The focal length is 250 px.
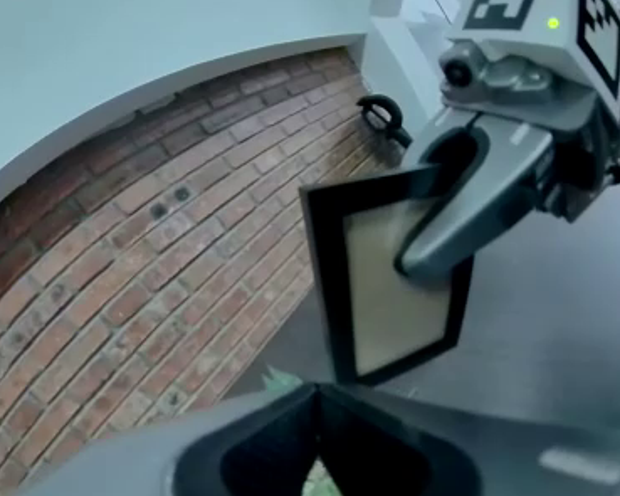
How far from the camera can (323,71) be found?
958 millimetres

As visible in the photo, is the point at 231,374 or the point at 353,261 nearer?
the point at 353,261

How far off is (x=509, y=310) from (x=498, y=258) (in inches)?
5.53

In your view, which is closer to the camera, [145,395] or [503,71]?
[503,71]

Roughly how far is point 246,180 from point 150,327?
462 mm

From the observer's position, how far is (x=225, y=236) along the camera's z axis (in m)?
0.654

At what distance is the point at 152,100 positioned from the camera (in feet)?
1.665

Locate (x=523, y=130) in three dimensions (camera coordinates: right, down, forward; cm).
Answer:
(10.2, -5.8, 9.6)

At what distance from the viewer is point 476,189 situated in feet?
0.365

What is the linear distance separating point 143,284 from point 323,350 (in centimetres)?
43.9

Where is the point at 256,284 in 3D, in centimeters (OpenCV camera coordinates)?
(-15.0, 10.3, 69.4)

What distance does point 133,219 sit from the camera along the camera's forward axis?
0.516m

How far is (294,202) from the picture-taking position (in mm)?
804

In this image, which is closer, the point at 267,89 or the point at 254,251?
the point at 254,251

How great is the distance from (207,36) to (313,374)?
0.857 m

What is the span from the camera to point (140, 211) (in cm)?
52.7

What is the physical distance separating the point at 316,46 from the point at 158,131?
0.698 m

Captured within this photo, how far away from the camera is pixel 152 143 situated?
550 mm

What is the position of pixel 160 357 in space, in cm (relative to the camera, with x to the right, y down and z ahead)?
(-35.5, 25.7, 51.8)

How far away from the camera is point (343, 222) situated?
0.117m

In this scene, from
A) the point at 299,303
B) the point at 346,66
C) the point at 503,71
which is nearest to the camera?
the point at 503,71

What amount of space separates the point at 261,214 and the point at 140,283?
0.372 metres

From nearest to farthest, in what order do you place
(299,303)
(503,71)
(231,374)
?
(503,71)
(231,374)
(299,303)
